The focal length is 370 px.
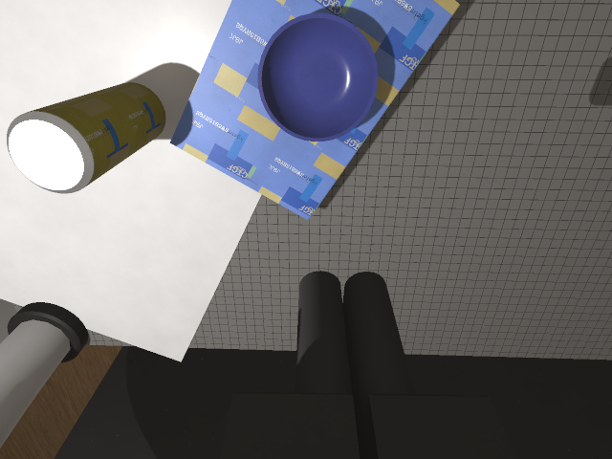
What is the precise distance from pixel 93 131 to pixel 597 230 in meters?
0.475

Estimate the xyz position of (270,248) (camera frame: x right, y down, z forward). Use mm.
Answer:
(-40, 21, 415)

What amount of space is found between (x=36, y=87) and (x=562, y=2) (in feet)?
1.495

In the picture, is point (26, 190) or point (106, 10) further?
point (26, 190)

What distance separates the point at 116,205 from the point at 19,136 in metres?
0.176

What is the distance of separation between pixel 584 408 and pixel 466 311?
1.339ft

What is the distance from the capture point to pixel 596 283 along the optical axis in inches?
16.72

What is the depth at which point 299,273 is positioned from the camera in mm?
431

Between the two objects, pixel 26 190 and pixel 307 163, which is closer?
pixel 307 163

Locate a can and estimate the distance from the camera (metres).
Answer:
(84, 136), 0.228 metres

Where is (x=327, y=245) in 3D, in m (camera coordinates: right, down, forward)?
(0.024, 0.018, 0.411)

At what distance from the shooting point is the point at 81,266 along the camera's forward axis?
43.5cm

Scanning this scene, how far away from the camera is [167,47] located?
0.319 metres

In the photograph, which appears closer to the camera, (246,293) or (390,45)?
(390,45)

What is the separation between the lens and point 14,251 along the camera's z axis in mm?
428

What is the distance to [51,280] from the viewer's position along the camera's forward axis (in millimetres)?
447

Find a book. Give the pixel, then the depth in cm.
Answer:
[239,115], 31.3 cm

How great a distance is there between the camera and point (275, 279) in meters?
0.437

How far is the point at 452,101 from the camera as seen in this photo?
0.334 meters

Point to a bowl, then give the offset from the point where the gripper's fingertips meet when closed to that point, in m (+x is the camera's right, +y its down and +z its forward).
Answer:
(317,76), offset (-0.001, -0.141, 0.185)
